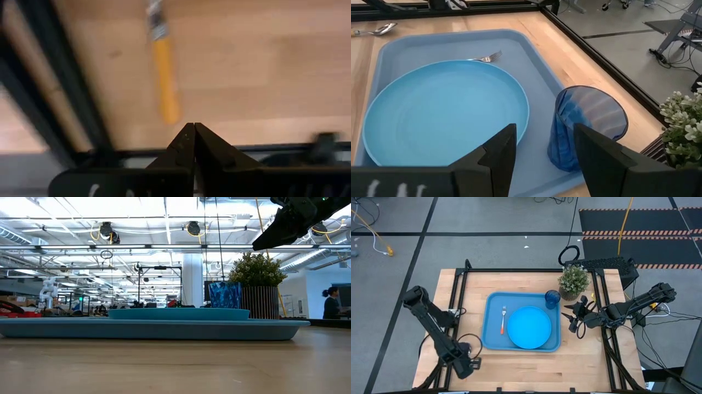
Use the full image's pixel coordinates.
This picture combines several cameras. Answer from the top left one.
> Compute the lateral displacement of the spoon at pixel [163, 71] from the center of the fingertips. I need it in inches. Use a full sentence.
I need to move sideways to line up with the spoon at pixel [163, 71], and the move is 1 in left.
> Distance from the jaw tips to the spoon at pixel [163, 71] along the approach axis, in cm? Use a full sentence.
Along the gripper's pointing direction, the spoon at pixel [163, 71] lies ahead of the fingertips by 8 cm.
